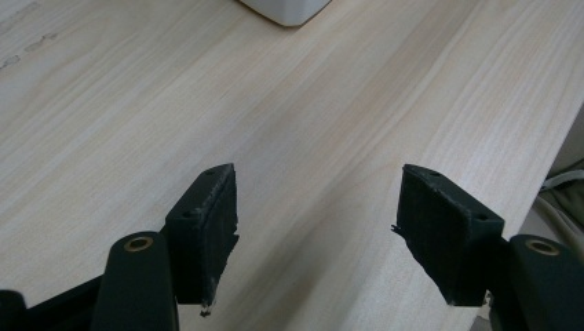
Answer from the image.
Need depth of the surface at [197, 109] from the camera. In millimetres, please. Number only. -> 160
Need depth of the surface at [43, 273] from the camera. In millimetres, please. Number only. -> 130
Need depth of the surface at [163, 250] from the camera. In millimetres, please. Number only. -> 63
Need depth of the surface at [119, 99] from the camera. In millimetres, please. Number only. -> 160
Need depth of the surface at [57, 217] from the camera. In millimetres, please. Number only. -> 138
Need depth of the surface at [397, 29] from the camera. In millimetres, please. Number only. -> 187
